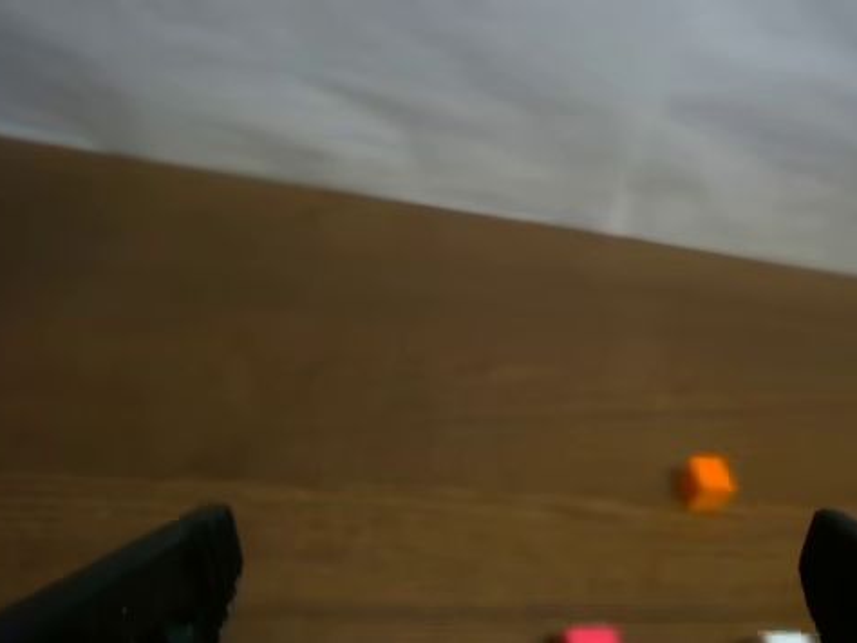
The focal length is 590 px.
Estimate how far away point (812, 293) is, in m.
0.73
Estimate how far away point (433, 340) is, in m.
0.49
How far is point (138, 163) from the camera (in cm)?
58.7
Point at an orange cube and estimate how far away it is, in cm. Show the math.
Location: (709, 481)
Opposite edges: (709, 457), (709, 510)
Apparent size = 510 - 457 = 53 px
True size ≈ 3.6 cm
Depth = focal length * true size / apparent size = 590 * 3.6 / 53 = 40.1 cm
